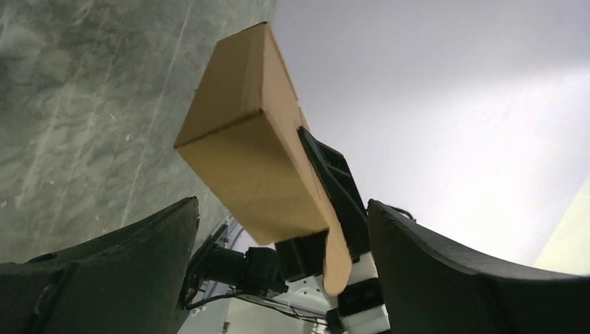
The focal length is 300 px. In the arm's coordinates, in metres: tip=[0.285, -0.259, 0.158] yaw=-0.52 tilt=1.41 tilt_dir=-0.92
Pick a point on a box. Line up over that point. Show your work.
Box: pixel (238, 145)
Where the gripper would land: (13, 152)
Error right in the image ~ 0.021 m
Error up in the image ~ 0.016 m
Image right, in the arm's axes = (cos(yaw), sin(yaw)) = (cos(-0.52), sin(-0.52)) = (0.868, -0.497)
Image up, in the arm's axes = (-sin(yaw), cos(yaw)) = (0.497, 0.868)
Move = error right * image right + error up * image up = 0.021 * (0.868, -0.497) + 0.016 * (0.497, 0.868) = (0.026, 0.003) m
Goal = tip + move = (0.285, -0.259) + (0.026, 0.003) = (0.311, -0.256) m
Length of the move = sqrt(0.026**2 + 0.003**2) = 0.026 m
Lined up already (within 0.02 m)? 0.026 >= 0.02, so no
